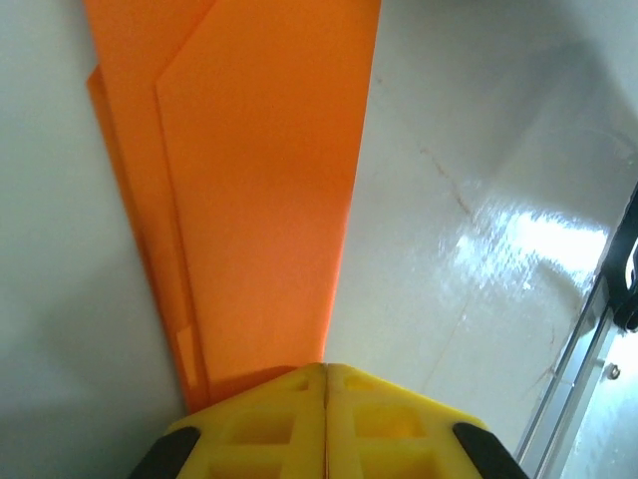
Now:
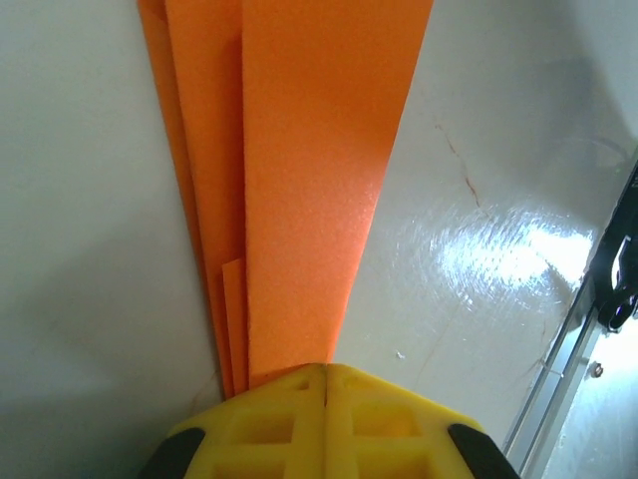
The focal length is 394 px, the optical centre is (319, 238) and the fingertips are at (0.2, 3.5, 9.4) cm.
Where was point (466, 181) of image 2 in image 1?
[457, 201]
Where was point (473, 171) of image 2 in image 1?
[463, 189]
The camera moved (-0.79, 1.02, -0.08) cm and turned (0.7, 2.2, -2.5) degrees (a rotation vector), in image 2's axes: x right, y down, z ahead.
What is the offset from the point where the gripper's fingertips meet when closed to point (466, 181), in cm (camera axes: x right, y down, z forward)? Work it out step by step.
Same point in image 1: (457, 201)
Lens distortion: small
With the camera's turn undone = (457, 201) rotated by (-0.7, -2.2, 2.5) degrees = (441, 212)
Parallax in y = 212 - 181 = 31 px
Pixels from centre = 212 - 238 = -26 px
Depth = (focal length * move down - pixels from centre * move ahead) / parallax = (394 * 1.02 - (-26) * (-0.08)) / 31 = (401.88 - 2.08) / 31 = 399.8 / 31 = 12.9 cm
Right of the camera = (x - centre x) * depth / focal length = (466 - 319) * 12.9 / 394 = 4.8 cm
Down from the camera = (y - centre y) * depth / focal length = (181 - 238) * 12.9 / 394 = -1.9 cm
From the fingertips = (right, down, depth) - fingertips = (4.8, -1.9, 12.9) - (0.2, 3.5, 9.4) = (4.6, -5.4, 3.5) cm
Would the fingertips close on that exact spot? no
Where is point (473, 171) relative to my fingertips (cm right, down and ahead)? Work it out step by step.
Same point in image 1: (463, 189)
Lens distortion: small
With the camera's turn undone = (463, 189) rotated by (-0.7, -2.2, 2.5) degrees = (448, 200)
Parallax in y = 200 - 171 = 29 px
Pixels from centre = 200 - 238 = -38 px
Depth = (focal length * move down - pixels from centre * move ahead) / parallax = (394 * 1.02 - (-38) * (-0.08)) / 29 = (401.88 - 3.04) / 29 = 398.84 / 29 = 13.8 cm
Right of the camera = (x - centre x) * depth / focal length = (473 - 319) * 13.8 / 394 = 5.4 cm
Down from the camera = (y - centre y) * depth / focal length = (171 - 238) * 13.8 / 394 = -2.3 cm
From the fingertips = (right, down, depth) - fingertips = (5.4, -2.3, 13.8) - (0.2, 3.5, 9.4) = (5.2, -5.8, 4.4) cm
Would the fingertips close on that exact spot? no
